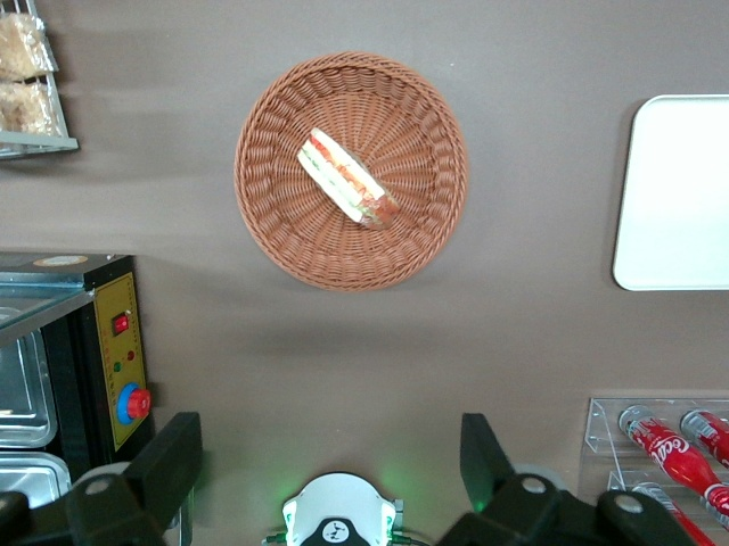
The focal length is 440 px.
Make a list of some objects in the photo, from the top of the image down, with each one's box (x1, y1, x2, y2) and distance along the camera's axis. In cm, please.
1. round wicker basket: [235, 52, 467, 291]; 57.0 cm
2. packaged bread: [0, 83, 62, 136]; 54.6 cm
3. white tray: [614, 96, 729, 290]; 61.9 cm
4. packaged bread: [297, 127, 400, 230]; 51.5 cm
5. black yellow oven: [0, 253, 154, 481]; 53.9 cm
6. silver metal tray: [0, 332, 57, 449]; 55.8 cm
7. clear plastic bin: [578, 398, 729, 545]; 71.8 cm
8. red soda bottle: [619, 405, 729, 515]; 59.7 cm
9. silver metal tray: [0, 452, 71, 508]; 57.5 cm

